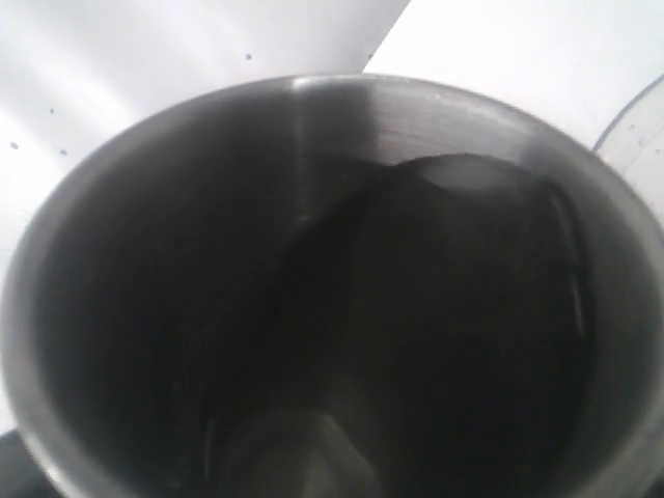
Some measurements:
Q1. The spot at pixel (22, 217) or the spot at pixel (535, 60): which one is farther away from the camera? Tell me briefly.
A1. The spot at pixel (22, 217) is further.

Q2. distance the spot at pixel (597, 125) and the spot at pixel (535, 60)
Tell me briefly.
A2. 0.089 meters

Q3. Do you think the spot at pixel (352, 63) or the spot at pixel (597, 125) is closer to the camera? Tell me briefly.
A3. The spot at pixel (597, 125).

